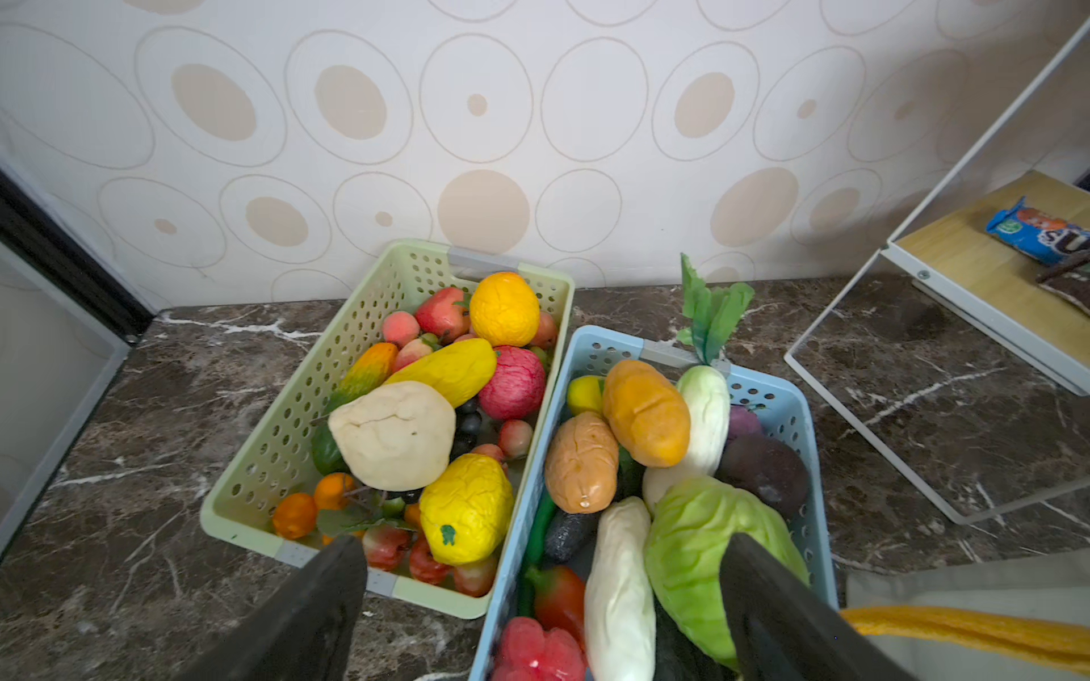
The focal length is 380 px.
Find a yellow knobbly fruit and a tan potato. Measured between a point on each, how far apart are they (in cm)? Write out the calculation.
Yellow knobbly fruit: pixel (467, 504), depth ≈ 26.3 cm
Tan potato: pixel (581, 462), depth ≈ 28.4 cm
Offset across the image ≈ 8.3 cm
Depth offset = 28.4 - 26.3 = 2.1 cm
Straight-line distance = √(offset across the image² + depth offset²) = √(8.3² + 2.1²) = 8.6 cm
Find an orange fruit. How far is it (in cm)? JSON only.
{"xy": [297, 512], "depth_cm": 30.5}
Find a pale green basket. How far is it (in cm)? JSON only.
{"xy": [270, 471], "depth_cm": 30.3}
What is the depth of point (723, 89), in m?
0.370
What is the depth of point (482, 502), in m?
0.270
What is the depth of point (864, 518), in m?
0.357
